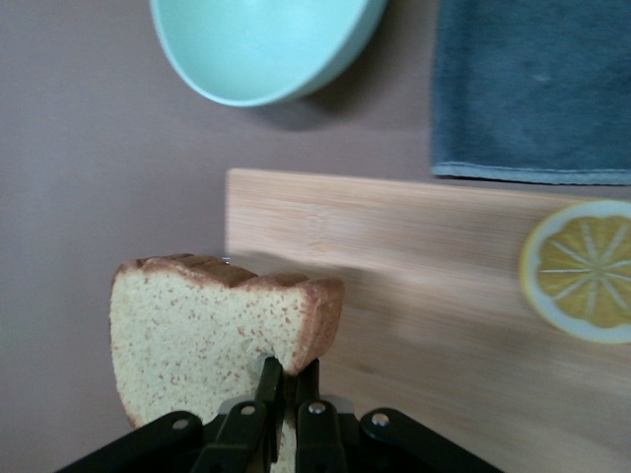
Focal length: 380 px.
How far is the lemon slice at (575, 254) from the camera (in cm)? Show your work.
Actual size ≈ 5.6 cm
Endpoints: (575, 205), (575, 335)
Size in pixels = 335 − 205 = 130 px
Distance = focal length × actual size ÷ size in pixels = 380 × 5.6 ÷ 130 = 16.4 cm
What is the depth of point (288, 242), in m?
0.234
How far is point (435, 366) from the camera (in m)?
0.197
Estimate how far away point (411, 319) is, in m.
0.200
